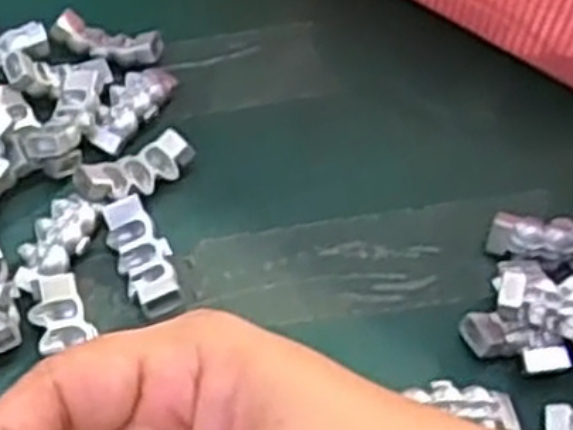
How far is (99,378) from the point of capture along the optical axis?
0.754ft

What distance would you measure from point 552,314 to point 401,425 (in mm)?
125

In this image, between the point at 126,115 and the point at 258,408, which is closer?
the point at 258,408

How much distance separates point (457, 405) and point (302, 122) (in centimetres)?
13.8

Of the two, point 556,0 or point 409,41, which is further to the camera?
point 409,41

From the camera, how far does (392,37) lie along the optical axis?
455 millimetres

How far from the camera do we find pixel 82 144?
388 millimetres

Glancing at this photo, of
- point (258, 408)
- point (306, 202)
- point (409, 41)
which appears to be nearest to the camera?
point (258, 408)

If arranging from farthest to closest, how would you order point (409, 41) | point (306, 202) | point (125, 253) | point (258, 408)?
point (409, 41) → point (306, 202) → point (125, 253) → point (258, 408)

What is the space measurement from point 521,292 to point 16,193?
0.616 ft

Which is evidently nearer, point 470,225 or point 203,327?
point 203,327

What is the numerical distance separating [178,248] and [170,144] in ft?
0.136

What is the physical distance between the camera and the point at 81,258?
0.363 meters

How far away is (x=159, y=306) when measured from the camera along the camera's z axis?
351 millimetres

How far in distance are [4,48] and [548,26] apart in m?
0.223

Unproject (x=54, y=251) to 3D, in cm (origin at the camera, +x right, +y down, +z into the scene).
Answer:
(-8.4, 1.3, 35.3)

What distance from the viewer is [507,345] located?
36.0 centimetres

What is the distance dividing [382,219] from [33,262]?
14.0cm

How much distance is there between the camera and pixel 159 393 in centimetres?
23.3

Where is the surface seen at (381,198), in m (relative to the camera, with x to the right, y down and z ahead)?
(0.037, -0.007, 0.407)

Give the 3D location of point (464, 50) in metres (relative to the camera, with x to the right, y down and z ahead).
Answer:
(0.078, -0.074, 0.455)

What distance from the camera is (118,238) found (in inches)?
14.46

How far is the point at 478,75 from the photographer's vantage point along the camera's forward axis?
1.480 feet
